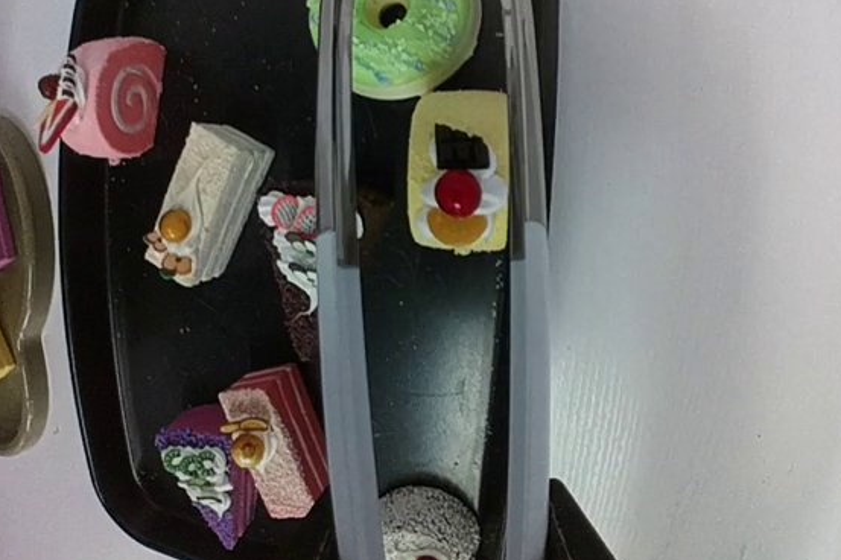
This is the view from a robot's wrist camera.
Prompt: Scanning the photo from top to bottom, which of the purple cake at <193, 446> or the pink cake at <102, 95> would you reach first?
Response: the pink cake

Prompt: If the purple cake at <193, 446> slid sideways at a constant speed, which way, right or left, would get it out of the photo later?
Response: right

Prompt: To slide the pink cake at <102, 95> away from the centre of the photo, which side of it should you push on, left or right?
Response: right

